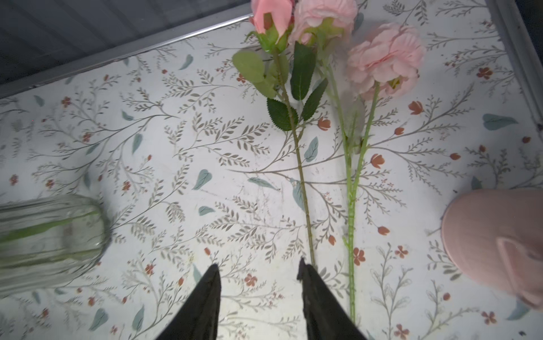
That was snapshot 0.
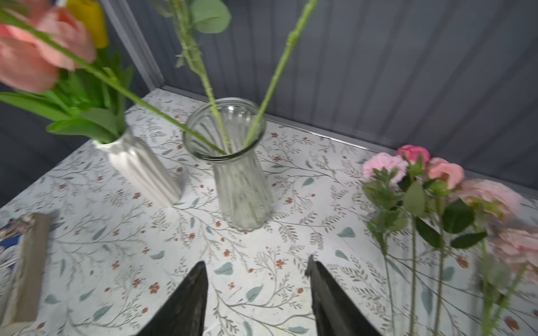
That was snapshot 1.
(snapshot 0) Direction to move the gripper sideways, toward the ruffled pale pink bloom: right.
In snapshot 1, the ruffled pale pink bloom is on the right.
